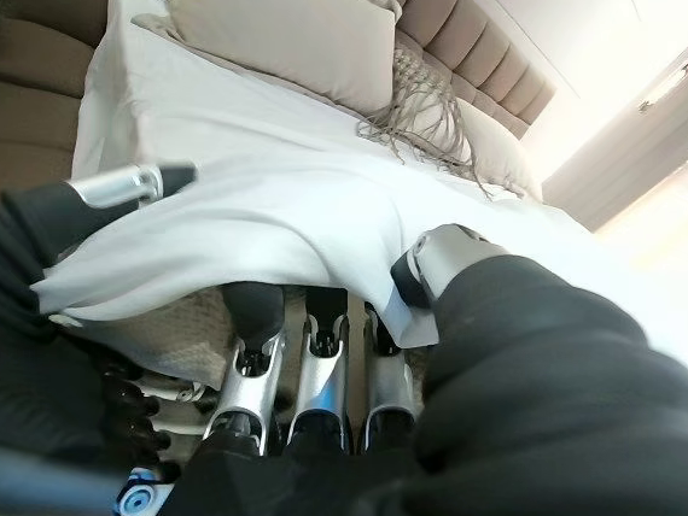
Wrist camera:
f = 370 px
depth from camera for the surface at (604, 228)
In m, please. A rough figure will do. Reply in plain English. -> It's roughly 2.32 m from the lens.
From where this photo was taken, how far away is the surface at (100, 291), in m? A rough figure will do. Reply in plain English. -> I'd say 0.11 m.
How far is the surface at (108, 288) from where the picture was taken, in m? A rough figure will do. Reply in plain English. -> The surface at (108, 288) sits about 0.11 m away.
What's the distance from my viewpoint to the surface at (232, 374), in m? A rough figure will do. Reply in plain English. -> 0.11 m or so.
